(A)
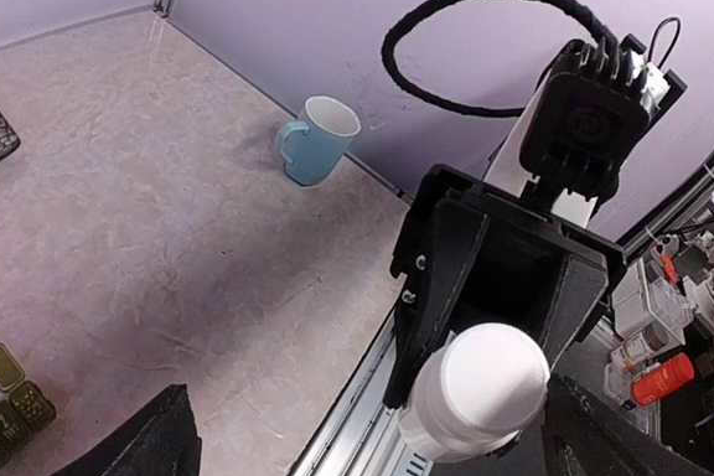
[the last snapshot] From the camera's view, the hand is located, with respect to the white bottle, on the left.
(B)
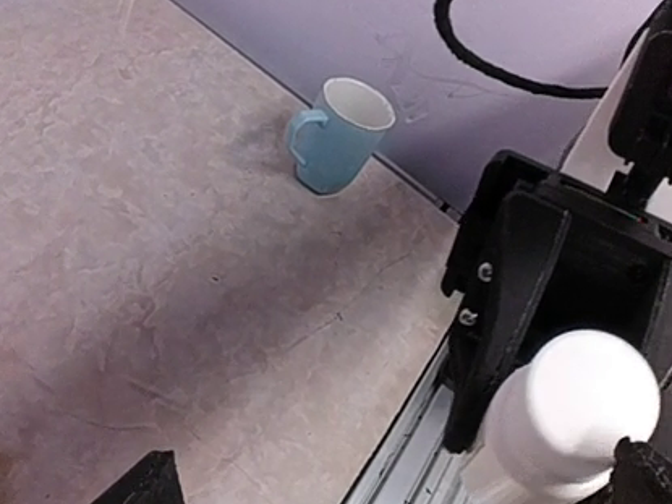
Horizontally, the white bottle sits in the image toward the right.
